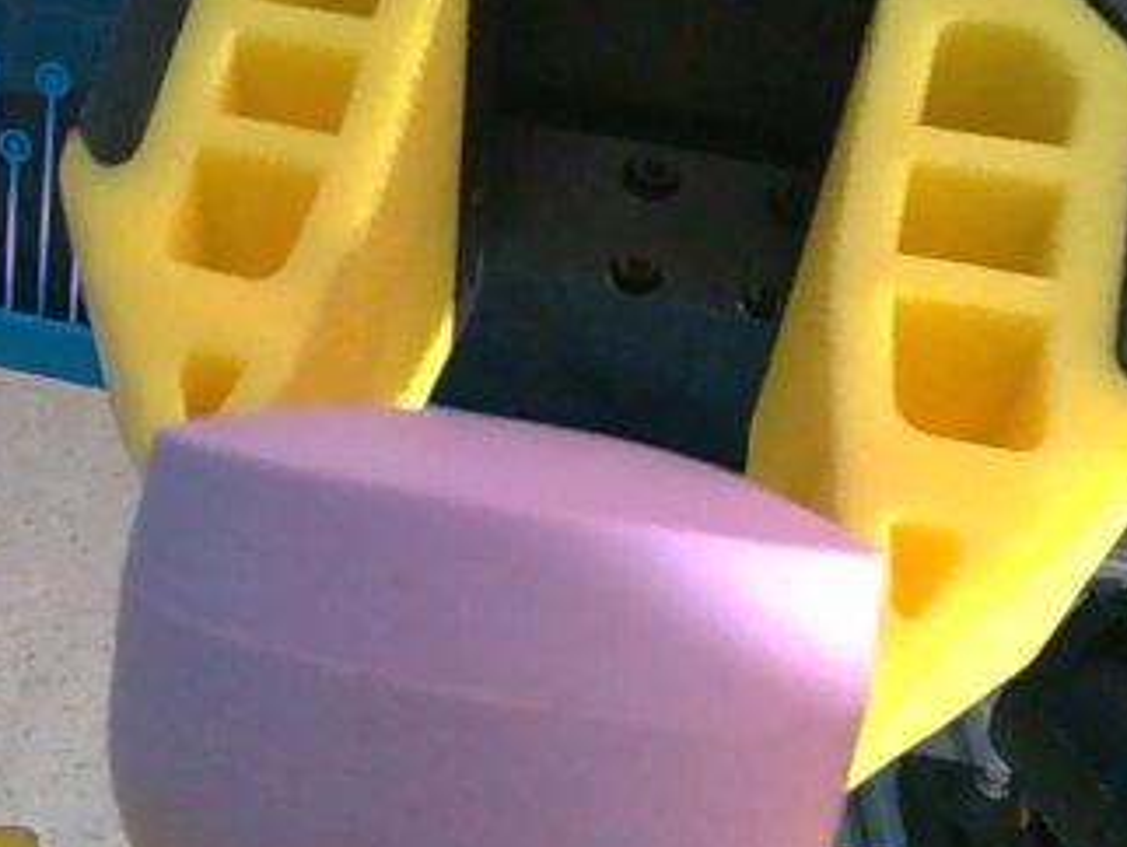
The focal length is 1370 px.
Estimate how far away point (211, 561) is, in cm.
6.6
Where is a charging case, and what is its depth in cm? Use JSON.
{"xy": [495, 768], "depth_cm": 6.1}
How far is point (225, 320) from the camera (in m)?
0.099
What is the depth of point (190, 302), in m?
0.100
